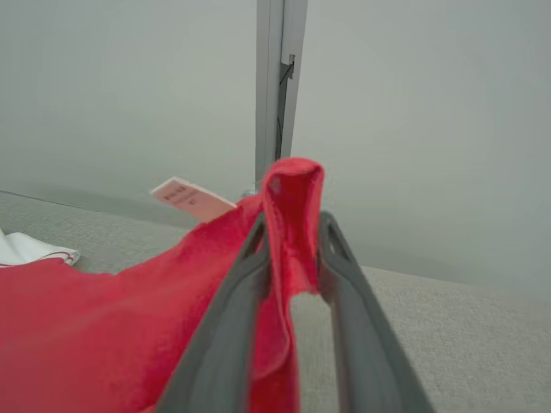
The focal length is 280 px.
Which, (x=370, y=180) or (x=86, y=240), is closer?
(x=86, y=240)

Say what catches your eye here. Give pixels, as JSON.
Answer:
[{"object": "tag", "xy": [191, 198]}]

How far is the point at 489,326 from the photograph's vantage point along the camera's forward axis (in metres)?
0.260

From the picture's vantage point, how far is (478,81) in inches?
14.17

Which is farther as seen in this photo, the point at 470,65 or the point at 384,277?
the point at 470,65

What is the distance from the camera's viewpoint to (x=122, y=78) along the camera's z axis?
48.1cm

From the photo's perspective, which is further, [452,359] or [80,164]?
[80,164]

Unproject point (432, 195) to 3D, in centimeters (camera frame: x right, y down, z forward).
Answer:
(28.3, -1.9, 48.4)

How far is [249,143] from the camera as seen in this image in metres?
0.507

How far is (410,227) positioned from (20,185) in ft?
2.976

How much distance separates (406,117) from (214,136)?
32.3 cm

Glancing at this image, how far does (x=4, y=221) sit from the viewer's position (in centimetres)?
34.1

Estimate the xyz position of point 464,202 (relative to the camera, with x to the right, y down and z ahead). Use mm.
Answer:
(339, -8, 476)

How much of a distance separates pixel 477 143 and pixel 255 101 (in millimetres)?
360

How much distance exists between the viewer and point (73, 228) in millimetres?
339

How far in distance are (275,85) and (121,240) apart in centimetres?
30.6

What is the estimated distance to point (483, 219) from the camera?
48.6 cm

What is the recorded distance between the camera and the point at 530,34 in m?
0.314
